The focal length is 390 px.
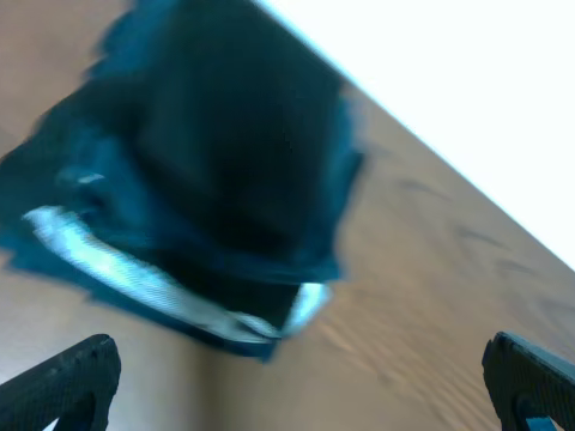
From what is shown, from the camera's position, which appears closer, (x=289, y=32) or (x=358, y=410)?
(x=289, y=32)

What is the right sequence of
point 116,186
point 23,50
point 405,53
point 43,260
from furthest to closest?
1. point 405,53
2. point 23,50
3. point 43,260
4. point 116,186

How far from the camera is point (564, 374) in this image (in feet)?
0.230

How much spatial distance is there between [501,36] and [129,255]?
45.0cm

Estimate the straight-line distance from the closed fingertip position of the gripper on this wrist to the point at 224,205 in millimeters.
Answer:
238

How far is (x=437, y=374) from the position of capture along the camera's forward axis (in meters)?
0.476

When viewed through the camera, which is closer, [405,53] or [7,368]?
[7,368]

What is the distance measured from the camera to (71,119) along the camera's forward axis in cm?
29.3

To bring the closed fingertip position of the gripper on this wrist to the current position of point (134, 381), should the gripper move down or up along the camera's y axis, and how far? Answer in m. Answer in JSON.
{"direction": "down", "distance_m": 0.113}

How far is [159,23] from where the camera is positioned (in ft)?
0.989

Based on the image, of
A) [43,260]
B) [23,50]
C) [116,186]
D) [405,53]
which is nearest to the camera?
[116,186]

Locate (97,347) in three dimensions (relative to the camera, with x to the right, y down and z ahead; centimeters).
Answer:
(-4.2, 2.9, 8.7)

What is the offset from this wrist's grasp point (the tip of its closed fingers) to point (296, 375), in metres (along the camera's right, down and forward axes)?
(0.007, 0.133, 0.311)

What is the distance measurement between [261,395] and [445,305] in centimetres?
27.6

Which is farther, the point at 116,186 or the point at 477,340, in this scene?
the point at 477,340

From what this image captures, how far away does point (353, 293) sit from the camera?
18.22 inches

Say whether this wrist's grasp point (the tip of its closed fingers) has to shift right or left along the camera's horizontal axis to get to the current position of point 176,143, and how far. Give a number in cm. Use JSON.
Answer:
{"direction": "left", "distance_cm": 8.6}

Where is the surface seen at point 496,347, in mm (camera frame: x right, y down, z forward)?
(49, 31, 88)

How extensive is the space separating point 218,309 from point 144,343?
0.086m

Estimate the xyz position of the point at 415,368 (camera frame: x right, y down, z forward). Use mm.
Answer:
(156, 186, 466)

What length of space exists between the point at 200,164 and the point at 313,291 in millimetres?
161

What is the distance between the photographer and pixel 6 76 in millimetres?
379

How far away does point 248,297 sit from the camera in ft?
1.125

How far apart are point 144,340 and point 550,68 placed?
518 millimetres

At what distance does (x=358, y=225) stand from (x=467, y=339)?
0.711 ft

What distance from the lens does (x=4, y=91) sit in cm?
37.4

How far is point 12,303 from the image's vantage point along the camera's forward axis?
33.0 centimetres
